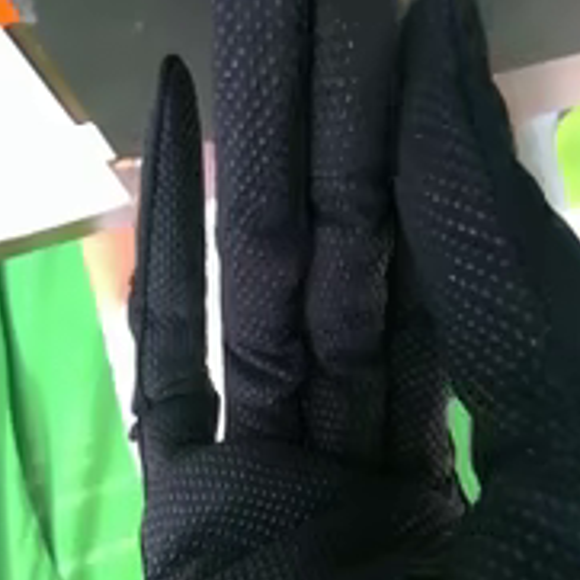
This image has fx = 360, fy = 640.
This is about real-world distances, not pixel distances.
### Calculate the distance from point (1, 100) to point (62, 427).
Around 1.221 m.

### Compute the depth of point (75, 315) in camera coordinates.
About 1.184 m.

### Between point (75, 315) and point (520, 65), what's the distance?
Just about 1.275 m.

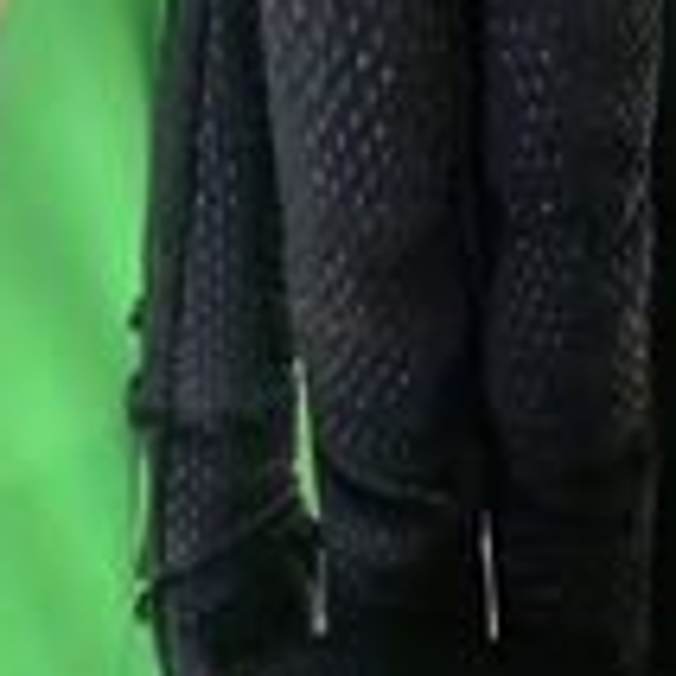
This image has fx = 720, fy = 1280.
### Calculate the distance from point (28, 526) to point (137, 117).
Around 0.446 m.

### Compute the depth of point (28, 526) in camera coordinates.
About 1.381 m.

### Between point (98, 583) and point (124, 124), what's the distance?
Just about 0.488 m.

